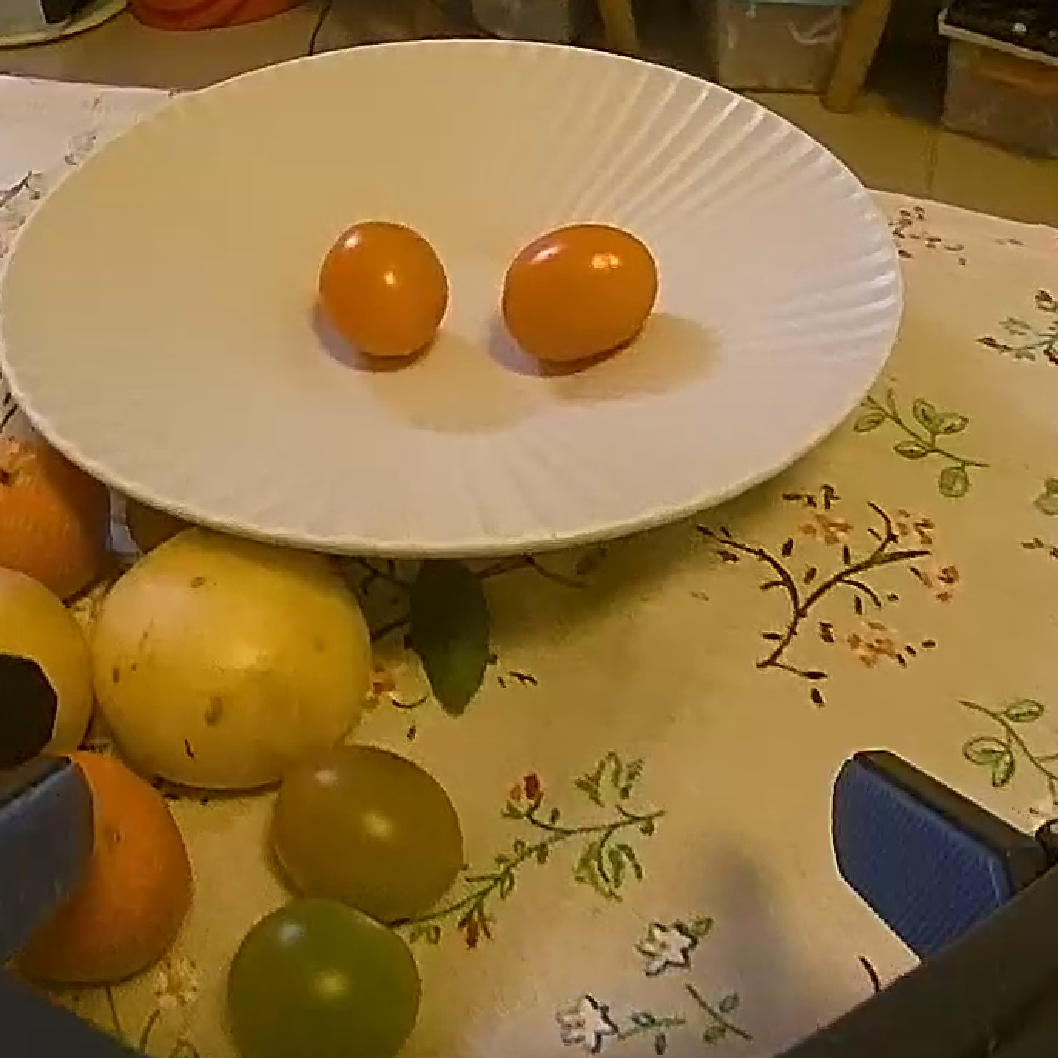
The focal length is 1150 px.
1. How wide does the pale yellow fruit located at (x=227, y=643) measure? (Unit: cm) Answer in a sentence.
The estimated width of the pale yellow fruit located at (x=227, y=643) is 5 cm.
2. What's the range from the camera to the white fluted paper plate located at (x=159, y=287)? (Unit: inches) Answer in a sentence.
The white fluted paper plate located at (x=159, y=287) sits 11 in from the camera.
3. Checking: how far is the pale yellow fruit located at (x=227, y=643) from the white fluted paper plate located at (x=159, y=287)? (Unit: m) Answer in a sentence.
The segment joining the pale yellow fruit located at (x=227, y=643) and the white fluted paper plate located at (x=159, y=287) has a length of 0.12 m.
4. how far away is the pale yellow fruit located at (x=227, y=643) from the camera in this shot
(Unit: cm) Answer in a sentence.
The estimated depth of the pale yellow fruit located at (x=227, y=643) from the camera is 19 cm.
